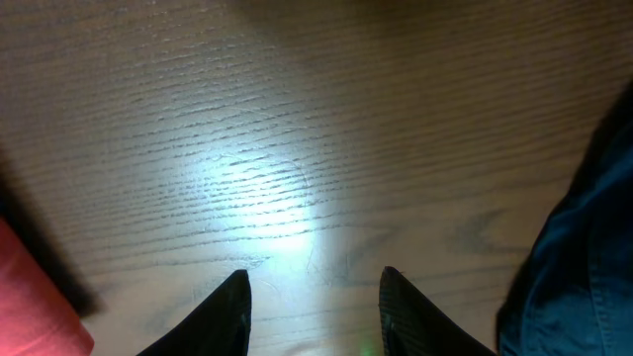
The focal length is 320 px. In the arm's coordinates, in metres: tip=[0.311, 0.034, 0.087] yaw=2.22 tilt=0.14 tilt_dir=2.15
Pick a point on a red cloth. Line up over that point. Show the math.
Red cloth: pixel (43, 330)
Spot straight below the gripper: (291, 164)
Error right in the picture ≈ -0.155 m
Error up in the picture ≈ -0.097 m
Picture right, in the arm's axes = (cos(yaw), sin(yaw)) = (cos(2.22), sin(2.22)) = (-0.605, 0.797)
Picture up, in the arm's axes = (-sin(yaw), cos(yaw)) = (-0.797, -0.605)
Move = error right × picture right + error up × picture up = -0.155 × (-0.605, 0.797) + (-0.097) × (-0.797, -0.605) = (0.171, -0.065) m
Target = tip + move = (0.311, 0.034) + (0.171, -0.065) = (0.482, -0.031) m
Length of the move = √(0.171² + (-0.065)²) = 0.183 m
Already lined up (within 0.02 m)? 0.183 ≥ 0.02, so no
